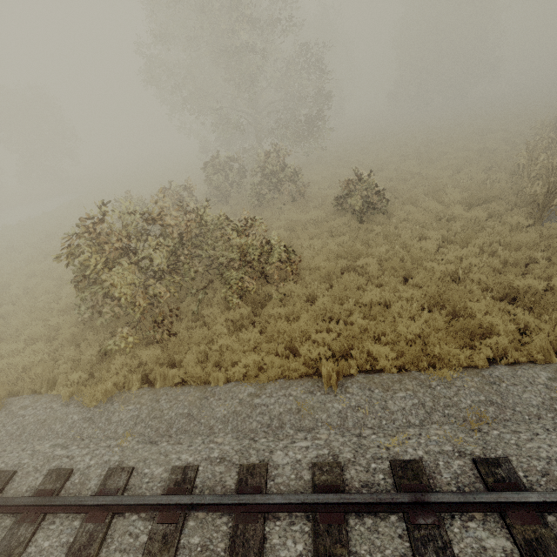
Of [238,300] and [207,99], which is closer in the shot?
[238,300]

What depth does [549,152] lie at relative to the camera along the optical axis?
11336mm

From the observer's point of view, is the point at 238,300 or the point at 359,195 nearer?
the point at 238,300

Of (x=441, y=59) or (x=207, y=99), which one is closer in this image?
(x=207, y=99)

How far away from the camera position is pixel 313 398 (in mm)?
4902

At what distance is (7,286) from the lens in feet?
40.1

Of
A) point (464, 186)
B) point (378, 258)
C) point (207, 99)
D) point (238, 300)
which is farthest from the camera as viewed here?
point (207, 99)

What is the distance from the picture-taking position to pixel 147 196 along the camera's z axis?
2314 cm

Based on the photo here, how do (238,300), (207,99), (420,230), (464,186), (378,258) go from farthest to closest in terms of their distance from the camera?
(207,99) → (464,186) → (420,230) → (378,258) → (238,300)

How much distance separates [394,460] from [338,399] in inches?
50.0

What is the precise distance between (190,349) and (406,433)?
4936 millimetres

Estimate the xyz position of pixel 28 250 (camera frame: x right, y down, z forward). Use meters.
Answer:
(-13.95, -1.58, 15.53)

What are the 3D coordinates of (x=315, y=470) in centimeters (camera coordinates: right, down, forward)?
(50, 259, 376)

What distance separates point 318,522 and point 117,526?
2623 millimetres

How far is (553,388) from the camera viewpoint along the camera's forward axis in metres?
4.35

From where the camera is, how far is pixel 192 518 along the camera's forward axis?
3.59 metres

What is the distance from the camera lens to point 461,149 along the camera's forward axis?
18391 mm

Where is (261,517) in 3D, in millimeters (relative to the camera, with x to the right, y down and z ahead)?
(-209, 2940, 3428)
